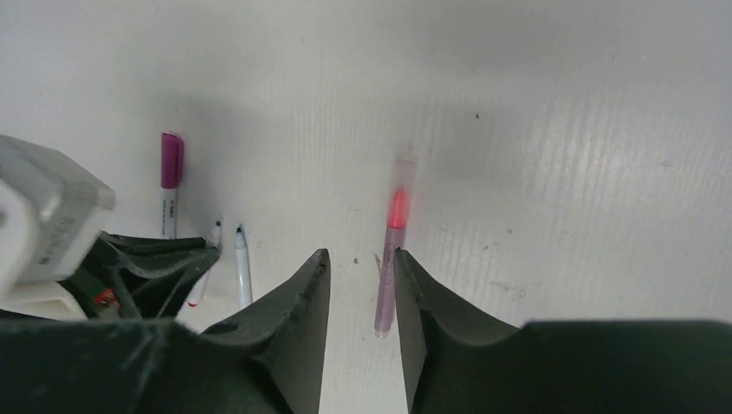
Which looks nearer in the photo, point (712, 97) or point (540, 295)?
point (712, 97)

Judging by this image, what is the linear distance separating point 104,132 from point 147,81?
69mm

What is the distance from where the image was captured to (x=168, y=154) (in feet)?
0.910

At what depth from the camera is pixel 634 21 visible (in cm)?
17.1

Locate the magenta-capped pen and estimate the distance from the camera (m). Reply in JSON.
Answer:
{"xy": [171, 169], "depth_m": 0.281}

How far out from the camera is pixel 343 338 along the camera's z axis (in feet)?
0.902

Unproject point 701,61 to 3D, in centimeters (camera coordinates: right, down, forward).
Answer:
(15.0, -6.7, 16.6)

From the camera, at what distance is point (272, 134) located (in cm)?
25.3

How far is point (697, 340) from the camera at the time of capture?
0.112 ft

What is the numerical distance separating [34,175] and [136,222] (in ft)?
0.712

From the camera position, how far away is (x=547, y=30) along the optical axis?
183 millimetres

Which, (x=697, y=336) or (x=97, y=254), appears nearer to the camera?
(x=697, y=336)

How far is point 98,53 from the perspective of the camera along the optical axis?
0.947ft

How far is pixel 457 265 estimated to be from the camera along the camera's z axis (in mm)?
230

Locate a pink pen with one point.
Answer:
[390, 260]

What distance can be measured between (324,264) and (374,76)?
0.134 metres

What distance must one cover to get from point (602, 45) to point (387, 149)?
0.120 meters

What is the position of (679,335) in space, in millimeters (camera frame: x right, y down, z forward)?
(29, 12, 34)
